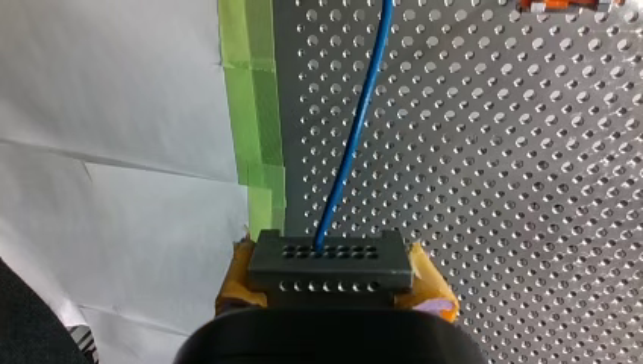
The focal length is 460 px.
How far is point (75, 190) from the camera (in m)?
0.535
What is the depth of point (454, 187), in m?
0.422
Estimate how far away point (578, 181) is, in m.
0.394
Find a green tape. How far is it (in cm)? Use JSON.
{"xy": [241, 18], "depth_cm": 39.7}
